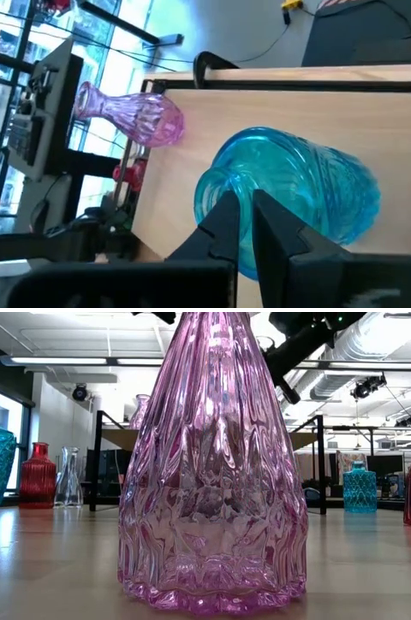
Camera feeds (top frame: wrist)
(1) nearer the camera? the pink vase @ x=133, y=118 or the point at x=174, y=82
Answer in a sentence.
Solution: The pink vase @ x=133, y=118 sits closer.
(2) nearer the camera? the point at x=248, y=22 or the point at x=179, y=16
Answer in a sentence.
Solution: The point at x=248, y=22 sits closer.
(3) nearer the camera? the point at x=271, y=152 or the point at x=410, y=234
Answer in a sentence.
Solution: The point at x=271, y=152 sits closer.
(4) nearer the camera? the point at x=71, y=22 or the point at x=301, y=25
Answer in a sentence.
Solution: The point at x=301, y=25 sits closer.
